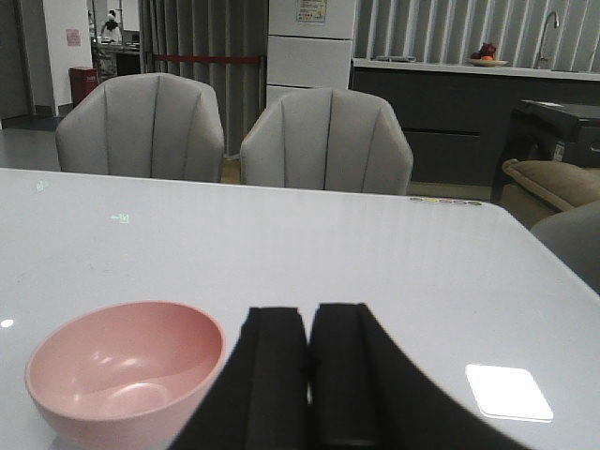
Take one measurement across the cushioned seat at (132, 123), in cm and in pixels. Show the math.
Physical size ≈ 44.3 cm
Endpoints: (64, 119), (222, 129)
Apparent size = √((222 − 64)² + (129 − 119)²) = 158 px
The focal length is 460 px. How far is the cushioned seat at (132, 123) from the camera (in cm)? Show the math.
Distance from the camera = focal length × physical size ÷ apparent size = 460 × 44.3 ÷ 158 = 129.0 cm
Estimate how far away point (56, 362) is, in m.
0.338
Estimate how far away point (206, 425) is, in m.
0.074
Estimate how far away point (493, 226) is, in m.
0.807
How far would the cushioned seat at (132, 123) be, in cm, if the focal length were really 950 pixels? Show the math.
Distance from the camera = focal length × physical size ÷ apparent size = 950 × 44.3 ÷ 158 = 266.4 cm
